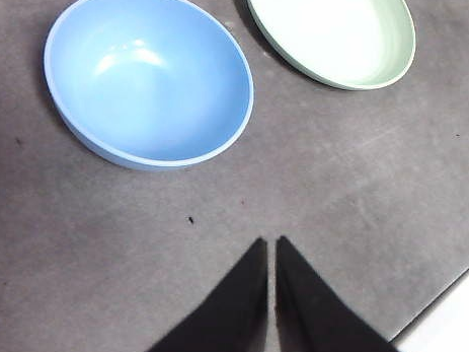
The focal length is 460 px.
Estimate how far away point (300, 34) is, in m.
0.454
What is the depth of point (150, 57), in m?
0.354
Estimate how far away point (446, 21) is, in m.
0.590
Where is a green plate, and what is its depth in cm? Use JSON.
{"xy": [328, 4], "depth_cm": 49.5}
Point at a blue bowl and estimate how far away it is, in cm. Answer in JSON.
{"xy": [149, 78], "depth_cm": 35.0}
